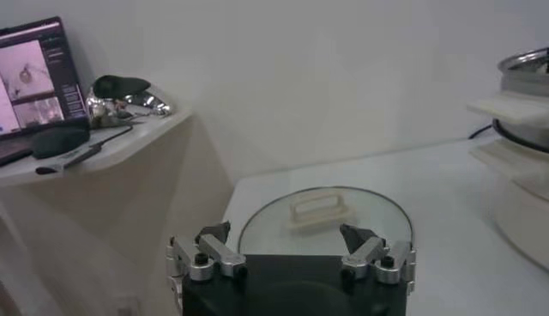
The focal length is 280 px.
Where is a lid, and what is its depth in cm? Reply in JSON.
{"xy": [292, 227], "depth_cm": 46.0}
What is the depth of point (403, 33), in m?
0.603
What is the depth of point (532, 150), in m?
0.283
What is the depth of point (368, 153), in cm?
70.1
